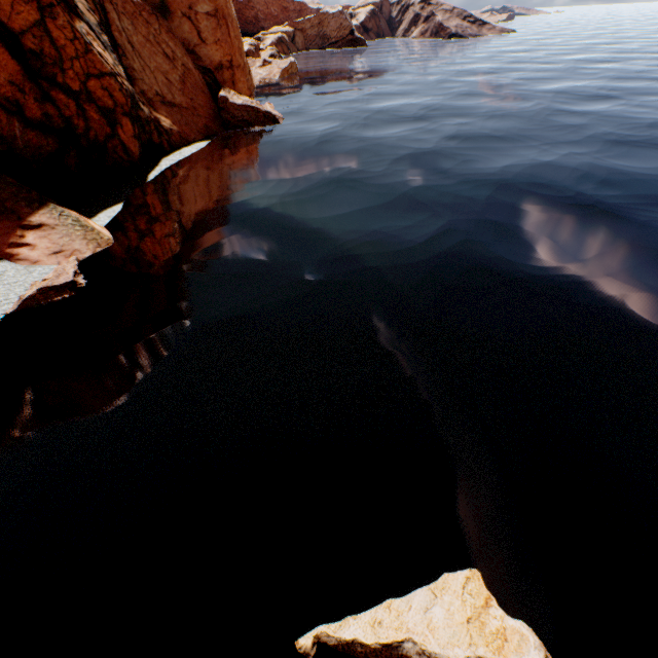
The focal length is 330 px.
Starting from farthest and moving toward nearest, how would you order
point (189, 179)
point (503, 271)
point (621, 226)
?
point (189, 179), point (621, 226), point (503, 271)

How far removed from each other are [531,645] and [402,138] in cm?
2849

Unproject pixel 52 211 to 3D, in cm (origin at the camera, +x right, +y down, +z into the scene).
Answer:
(-1258, -536, 1499)

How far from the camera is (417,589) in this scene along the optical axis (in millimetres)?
5742

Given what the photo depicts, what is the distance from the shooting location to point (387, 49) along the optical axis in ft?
262

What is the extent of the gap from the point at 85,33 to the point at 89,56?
1447 mm

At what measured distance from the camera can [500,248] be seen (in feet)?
44.4

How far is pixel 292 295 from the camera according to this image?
11.9 meters

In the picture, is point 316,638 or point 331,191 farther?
point 331,191

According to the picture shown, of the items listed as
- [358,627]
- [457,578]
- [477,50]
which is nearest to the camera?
[358,627]

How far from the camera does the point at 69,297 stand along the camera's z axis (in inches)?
491

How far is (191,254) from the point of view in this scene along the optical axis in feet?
46.8

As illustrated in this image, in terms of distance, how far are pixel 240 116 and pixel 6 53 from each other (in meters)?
16.4

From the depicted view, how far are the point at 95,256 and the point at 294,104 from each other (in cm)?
3219

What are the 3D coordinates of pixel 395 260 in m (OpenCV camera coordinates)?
(2.66, -2.74, 13.20)

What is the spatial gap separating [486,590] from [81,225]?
63.2ft

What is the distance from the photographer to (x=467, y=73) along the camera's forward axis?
4756 centimetres

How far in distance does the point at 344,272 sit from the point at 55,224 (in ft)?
43.3

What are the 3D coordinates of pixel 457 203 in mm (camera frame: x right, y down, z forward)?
(6517, -6412, 16750)

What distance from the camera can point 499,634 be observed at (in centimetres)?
478

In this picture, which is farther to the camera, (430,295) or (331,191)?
(331,191)

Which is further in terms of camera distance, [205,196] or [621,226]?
[205,196]

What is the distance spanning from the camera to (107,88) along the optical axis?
19812 millimetres
